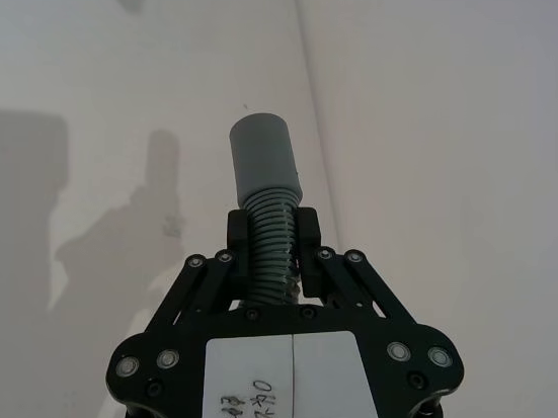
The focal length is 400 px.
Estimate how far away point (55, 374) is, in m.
0.225
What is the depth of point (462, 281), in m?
0.450
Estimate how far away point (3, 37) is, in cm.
24.8
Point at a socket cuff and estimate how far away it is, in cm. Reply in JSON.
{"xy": [264, 153], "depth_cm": 16.9}
